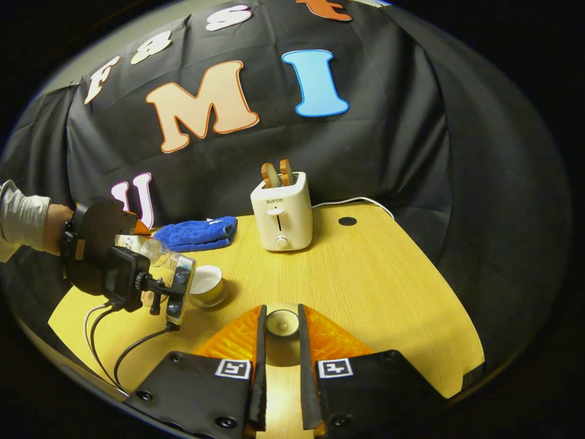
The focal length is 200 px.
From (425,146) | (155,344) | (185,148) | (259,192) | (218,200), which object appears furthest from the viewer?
(218,200)

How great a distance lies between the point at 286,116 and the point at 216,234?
1.528ft

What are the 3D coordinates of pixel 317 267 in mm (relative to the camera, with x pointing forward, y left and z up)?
(395, -52, -115)

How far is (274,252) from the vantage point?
0.482 meters

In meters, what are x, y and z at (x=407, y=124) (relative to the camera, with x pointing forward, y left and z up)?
(0.474, -0.372, 0.344)

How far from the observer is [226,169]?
2.119 feet

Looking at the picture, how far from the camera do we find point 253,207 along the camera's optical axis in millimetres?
436

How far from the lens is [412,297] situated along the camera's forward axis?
0.259m

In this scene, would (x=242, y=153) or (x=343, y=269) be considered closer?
(x=343, y=269)

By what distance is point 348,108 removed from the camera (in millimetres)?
489

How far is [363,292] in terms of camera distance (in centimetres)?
30.2

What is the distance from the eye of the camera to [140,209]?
0.728 metres

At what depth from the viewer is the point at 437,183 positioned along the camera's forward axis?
537 millimetres

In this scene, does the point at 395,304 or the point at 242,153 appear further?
the point at 242,153

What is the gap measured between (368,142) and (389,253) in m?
0.382

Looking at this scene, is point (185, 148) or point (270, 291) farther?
point (185, 148)

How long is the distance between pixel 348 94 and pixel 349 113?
0.253ft

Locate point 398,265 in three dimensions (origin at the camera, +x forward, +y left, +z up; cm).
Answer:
(34.5, -21.7, -10.3)

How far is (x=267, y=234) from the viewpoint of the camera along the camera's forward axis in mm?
452

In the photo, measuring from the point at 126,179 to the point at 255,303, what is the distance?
0.886m

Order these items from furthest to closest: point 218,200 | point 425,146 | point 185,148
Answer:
point 218,200, point 185,148, point 425,146

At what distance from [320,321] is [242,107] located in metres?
0.662

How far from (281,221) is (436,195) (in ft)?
1.844
